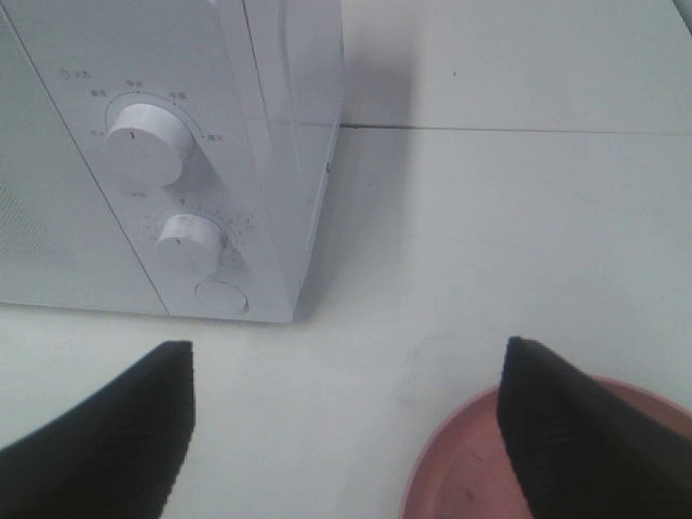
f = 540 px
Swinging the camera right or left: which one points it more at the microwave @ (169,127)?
Left.
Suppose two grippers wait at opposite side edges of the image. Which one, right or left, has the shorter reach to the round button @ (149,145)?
Left.
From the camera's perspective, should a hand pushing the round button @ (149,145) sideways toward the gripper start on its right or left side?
Left.
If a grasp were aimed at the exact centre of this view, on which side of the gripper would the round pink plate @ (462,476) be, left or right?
Right.
